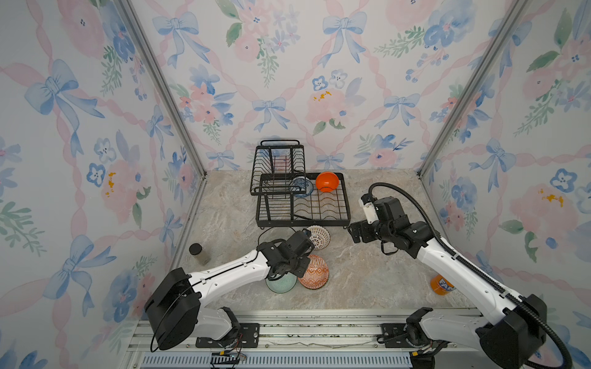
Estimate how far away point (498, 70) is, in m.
0.80
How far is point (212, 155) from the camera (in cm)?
118.0
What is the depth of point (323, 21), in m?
0.76
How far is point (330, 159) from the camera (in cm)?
121.4
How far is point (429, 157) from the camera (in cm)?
117.0
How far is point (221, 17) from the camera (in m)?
0.74
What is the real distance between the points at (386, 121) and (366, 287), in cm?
71.7
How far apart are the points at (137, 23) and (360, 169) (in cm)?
107.4
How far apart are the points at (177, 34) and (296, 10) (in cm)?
40.6
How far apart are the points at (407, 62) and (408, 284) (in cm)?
82.9
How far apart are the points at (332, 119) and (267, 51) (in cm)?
38.1
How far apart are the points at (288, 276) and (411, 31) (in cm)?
96.3
